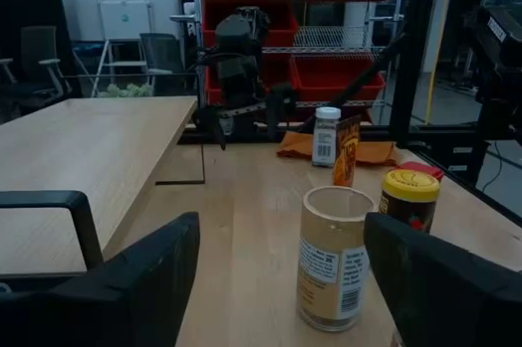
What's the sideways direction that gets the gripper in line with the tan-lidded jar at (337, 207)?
Right
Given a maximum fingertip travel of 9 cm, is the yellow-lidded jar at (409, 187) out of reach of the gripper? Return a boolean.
True
